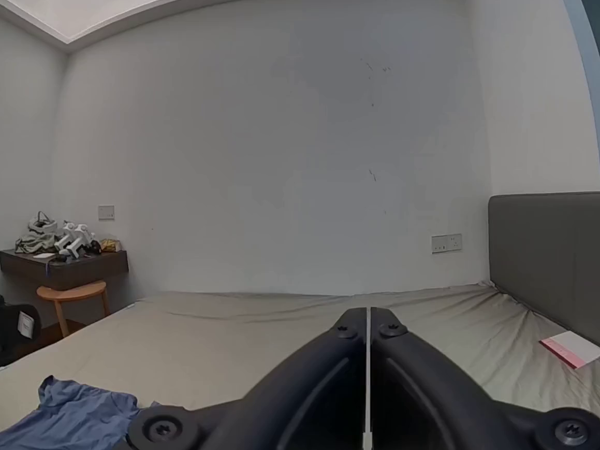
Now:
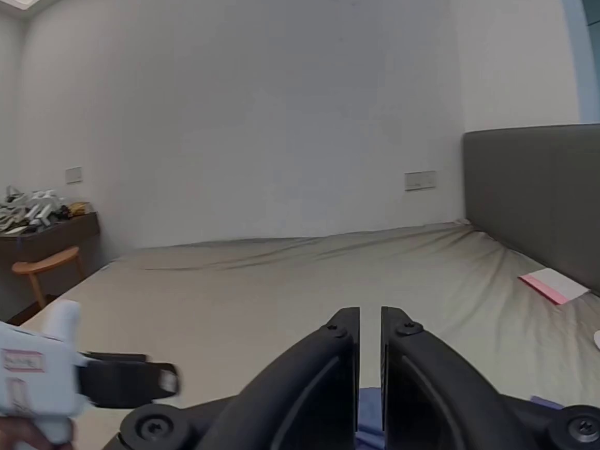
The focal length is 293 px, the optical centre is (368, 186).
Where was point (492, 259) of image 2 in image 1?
[514, 322]
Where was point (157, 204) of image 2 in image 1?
[187, 251]
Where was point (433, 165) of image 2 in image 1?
[459, 228]
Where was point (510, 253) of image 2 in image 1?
[532, 316]
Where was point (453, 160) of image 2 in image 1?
[479, 223]
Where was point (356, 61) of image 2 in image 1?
[386, 126]
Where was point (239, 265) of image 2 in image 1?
[266, 319]
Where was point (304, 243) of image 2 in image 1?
[330, 300]
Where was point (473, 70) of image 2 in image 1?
[498, 134]
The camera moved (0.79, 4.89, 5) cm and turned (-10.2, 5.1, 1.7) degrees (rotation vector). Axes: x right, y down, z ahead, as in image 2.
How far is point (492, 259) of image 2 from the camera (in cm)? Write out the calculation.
Match in image 1: (514, 322)
Lens distortion: too large to triangulate
Depth ≈ 107.4 cm
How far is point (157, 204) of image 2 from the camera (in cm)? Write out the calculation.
Match in image 1: (187, 251)
Lens distortion: too large to triangulate
Depth ≈ 137.5 cm
